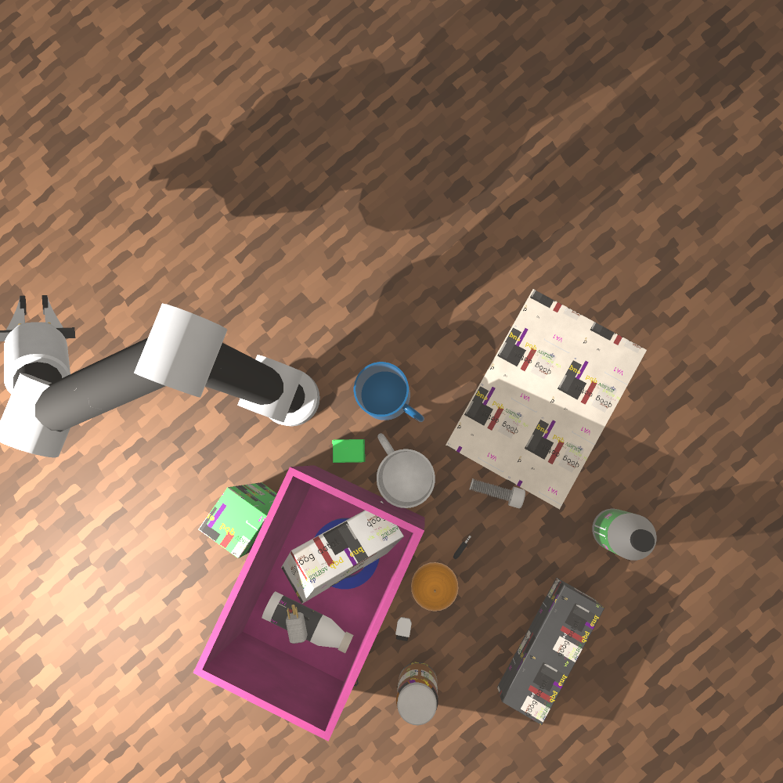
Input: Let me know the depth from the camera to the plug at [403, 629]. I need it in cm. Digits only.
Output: 118.0
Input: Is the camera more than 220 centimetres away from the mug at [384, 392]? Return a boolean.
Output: False
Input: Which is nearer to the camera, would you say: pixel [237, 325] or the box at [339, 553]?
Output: box at [339, 553]
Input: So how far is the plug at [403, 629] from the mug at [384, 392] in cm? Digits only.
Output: 38.0
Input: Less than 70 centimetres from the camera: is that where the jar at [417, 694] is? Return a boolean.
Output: False
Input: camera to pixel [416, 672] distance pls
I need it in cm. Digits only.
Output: 111.7
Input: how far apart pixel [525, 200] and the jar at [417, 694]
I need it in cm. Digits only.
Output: 79.9
